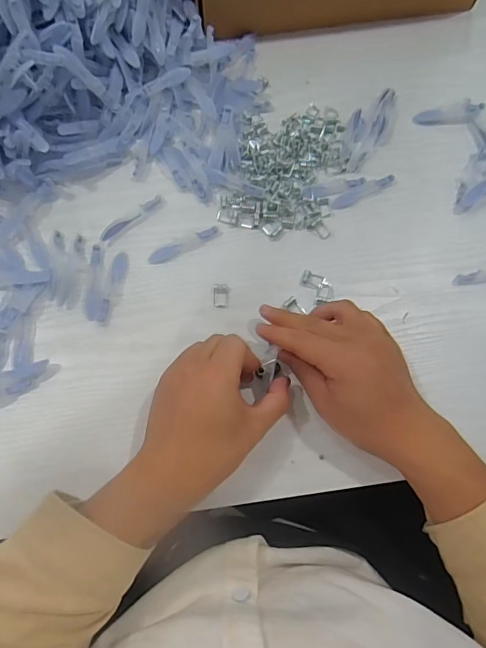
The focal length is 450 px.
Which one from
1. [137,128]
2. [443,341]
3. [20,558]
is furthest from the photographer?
[137,128]

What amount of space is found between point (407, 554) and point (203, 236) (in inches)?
15.23

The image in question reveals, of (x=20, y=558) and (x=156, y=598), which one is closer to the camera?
(x=20, y=558)

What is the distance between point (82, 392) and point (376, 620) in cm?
30.3

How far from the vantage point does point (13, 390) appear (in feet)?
1.331

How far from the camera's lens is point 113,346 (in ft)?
1.399

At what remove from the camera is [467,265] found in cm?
45.4

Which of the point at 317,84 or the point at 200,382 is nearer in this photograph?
the point at 200,382

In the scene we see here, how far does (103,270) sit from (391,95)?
383 mm

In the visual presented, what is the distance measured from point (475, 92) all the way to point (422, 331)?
309 millimetres

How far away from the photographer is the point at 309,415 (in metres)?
0.411

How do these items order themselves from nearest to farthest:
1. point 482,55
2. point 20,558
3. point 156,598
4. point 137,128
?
point 20,558 < point 156,598 < point 137,128 < point 482,55

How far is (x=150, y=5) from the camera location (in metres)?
0.486

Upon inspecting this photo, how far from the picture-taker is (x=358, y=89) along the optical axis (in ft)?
1.701

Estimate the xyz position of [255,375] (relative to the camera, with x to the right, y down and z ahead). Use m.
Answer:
(0.011, 0.048, 0.414)

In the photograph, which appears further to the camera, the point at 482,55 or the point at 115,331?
the point at 482,55

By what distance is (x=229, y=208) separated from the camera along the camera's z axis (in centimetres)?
47.3

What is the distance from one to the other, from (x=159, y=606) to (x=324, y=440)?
0.202 metres

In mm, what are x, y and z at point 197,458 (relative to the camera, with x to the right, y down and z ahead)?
(-34, 100, 333)

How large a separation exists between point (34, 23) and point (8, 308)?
0.941 feet

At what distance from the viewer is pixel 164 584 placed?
0.392m

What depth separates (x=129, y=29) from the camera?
481mm

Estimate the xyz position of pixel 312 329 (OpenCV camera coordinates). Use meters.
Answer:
(0.058, 0.004, 0.375)
